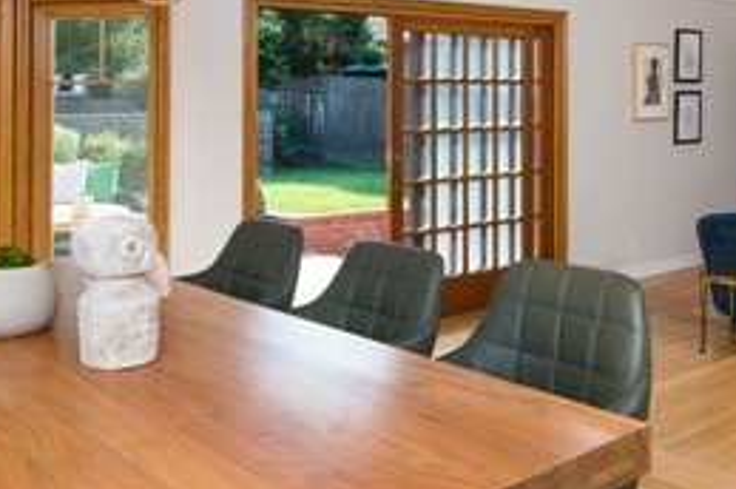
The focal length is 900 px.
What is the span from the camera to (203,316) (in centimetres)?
248

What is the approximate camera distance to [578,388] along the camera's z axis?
7.41 ft

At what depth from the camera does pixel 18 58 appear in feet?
13.9

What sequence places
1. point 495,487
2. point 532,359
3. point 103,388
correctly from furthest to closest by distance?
point 532,359 > point 103,388 > point 495,487

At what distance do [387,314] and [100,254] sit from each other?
3.47 feet

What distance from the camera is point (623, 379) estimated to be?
2.16 m

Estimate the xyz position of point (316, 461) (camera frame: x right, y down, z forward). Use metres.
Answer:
(-0.09, 0.34, 1.54)

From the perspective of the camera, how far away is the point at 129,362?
1988 millimetres

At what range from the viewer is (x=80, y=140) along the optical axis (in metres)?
4.42

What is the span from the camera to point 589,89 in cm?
608

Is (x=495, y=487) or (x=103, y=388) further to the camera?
(x=103, y=388)

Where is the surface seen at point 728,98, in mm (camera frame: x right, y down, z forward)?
(2838, -1202, 7322)

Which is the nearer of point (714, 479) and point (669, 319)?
point (714, 479)

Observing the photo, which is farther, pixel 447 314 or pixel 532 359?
pixel 447 314

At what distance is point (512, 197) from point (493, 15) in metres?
1.19

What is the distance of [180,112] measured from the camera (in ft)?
13.9

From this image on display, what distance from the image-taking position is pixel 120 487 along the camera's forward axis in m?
1.41

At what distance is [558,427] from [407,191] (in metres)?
3.63

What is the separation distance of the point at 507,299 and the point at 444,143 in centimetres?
309

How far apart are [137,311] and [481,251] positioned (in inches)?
157

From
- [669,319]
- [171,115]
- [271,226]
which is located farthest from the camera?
[669,319]

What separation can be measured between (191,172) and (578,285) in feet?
7.85

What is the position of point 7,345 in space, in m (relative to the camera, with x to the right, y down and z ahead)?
(-0.88, 0.24, 2.16)
